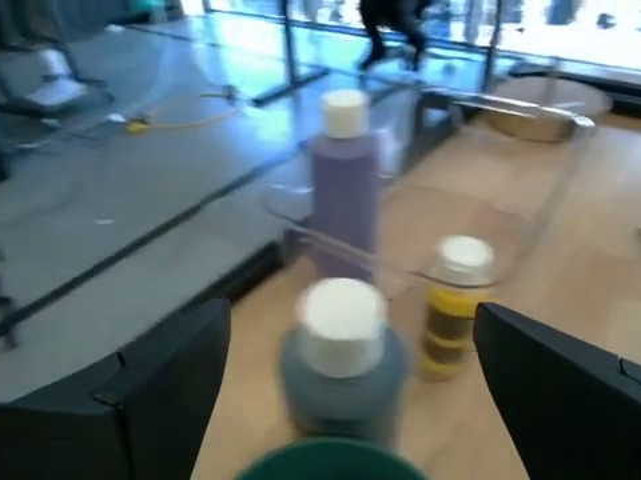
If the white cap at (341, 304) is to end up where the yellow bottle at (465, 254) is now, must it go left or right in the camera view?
right
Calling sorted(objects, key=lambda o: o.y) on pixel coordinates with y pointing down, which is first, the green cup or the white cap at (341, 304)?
the white cap
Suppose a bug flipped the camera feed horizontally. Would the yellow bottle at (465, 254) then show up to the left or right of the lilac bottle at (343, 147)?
left
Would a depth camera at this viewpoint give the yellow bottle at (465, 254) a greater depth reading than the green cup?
yes
